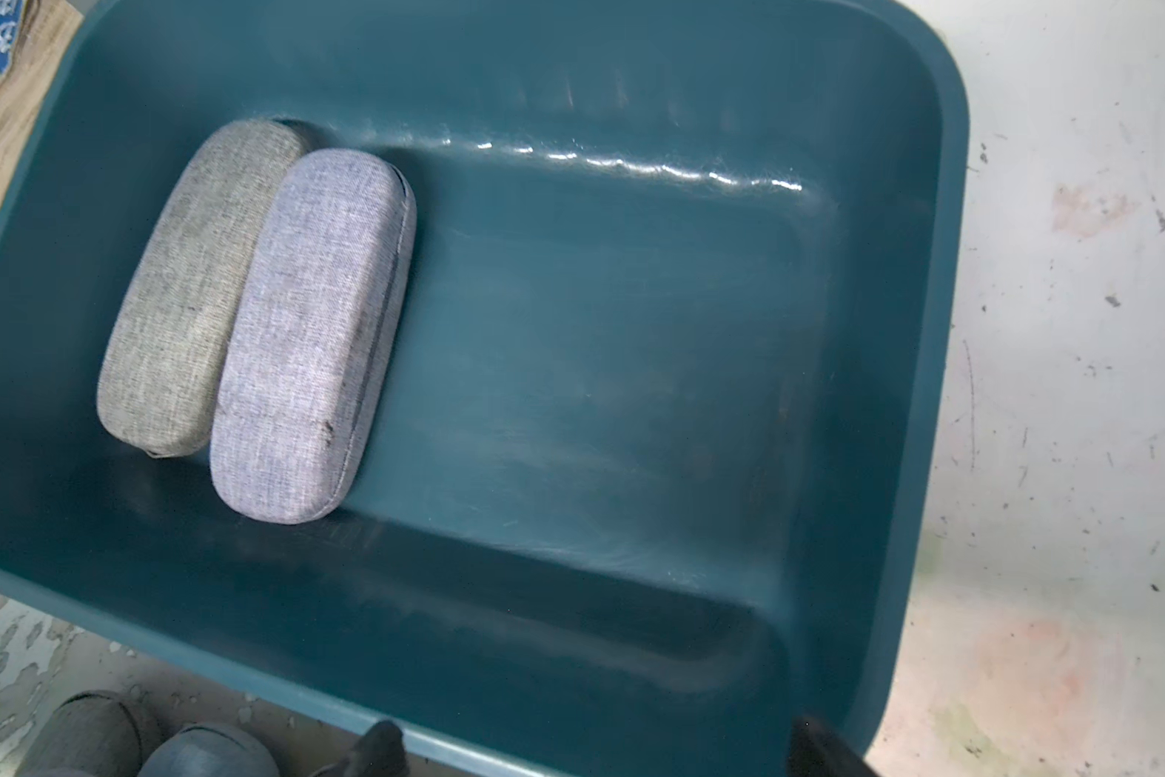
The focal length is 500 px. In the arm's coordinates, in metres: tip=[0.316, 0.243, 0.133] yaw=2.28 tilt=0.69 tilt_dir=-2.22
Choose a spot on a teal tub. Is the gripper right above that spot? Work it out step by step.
Teal tub: at (604, 571)
Where the gripper would land: (629, 641)
Gap right in the image: about -0.011 m
Gap up in the image: about 0.026 m
Image right, in the arm's axes = (cos(yaw), sin(yaw)) = (cos(2.28), sin(2.28)) = (-0.651, 0.759)
Image up, in the arm's axes = (-sin(yaw), cos(yaw)) = (-0.759, -0.651)
Move = gap right * image right + gap up * image up = -0.011 * (-0.651, 0.759) + 0.026 * (-0.759, -0.651) = (-0.013, -0.025) m
Goal = tip + move = (0.316, 0.243) + (-0.013, -0.025) = (0.303, 0.218) m
Distance to move = sqrt((-0.013)^2 + (-0.025)^2) = 0.028 m
Lined up (within 0.02 m)? 0.028 >= 0.02, so no
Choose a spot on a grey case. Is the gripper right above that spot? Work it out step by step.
Grey case: at (318, 315)
Where the gripper would land: (629, 641)
Gap right in the image: about -0.125 m
Gap up in the image: about 0.123 m
Image right, in the arm's axes = (cos(yaw), sin(yaw)) = (cos(2.28), sin(2.28)) = (-0.651, 0.759)
Image up, in the arm's axes = (-sin(yaw), cos(yaw)) = (-0.759, -0.651)
Move = gap right * image right + gap up * image up = -0.125 * (-0.651, 0.759) + 0.123 * (-0.759, -0.651) = (-0.012, -0.175) m
Goal = tip + move = (0.316, 0.243) + (-0.012, -0.175) = (0.304, 0.068) m
Distance to move = sqrt((-0.012)^2 + (-0.175)^2) = 0.175 m
Lined up (within 0.02 m)? 0.175 >= 0.02, so no
